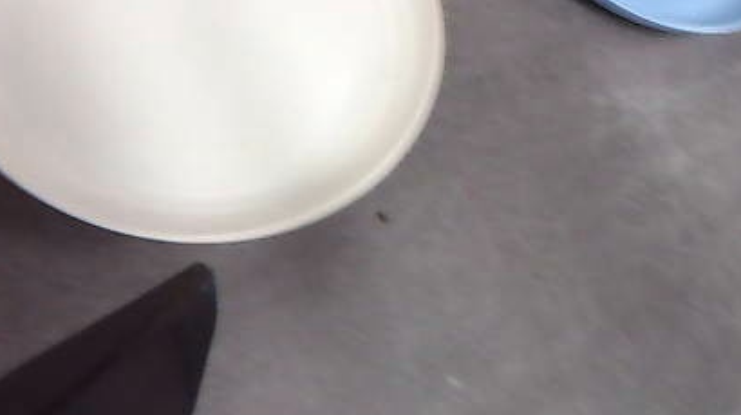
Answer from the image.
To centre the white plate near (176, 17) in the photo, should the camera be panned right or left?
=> left
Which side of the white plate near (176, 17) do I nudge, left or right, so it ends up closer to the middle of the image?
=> left
